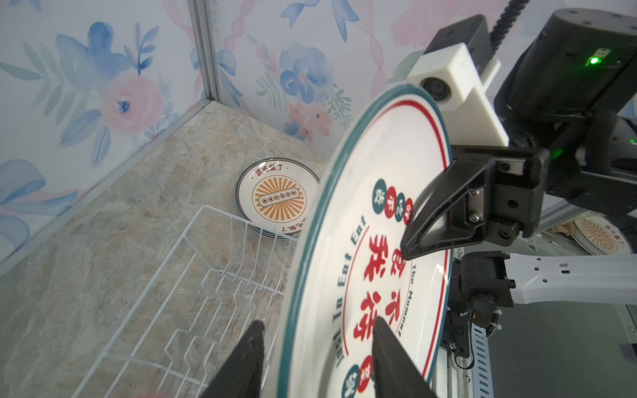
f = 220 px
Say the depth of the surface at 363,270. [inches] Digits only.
4.5

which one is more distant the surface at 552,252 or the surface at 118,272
surface at 552,252

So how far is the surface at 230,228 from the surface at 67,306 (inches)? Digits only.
10.3

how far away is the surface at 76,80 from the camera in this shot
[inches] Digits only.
15.0

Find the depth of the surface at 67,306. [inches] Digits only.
13.6

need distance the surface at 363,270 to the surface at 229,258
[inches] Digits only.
15.0

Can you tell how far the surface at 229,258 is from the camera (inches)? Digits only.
17.2

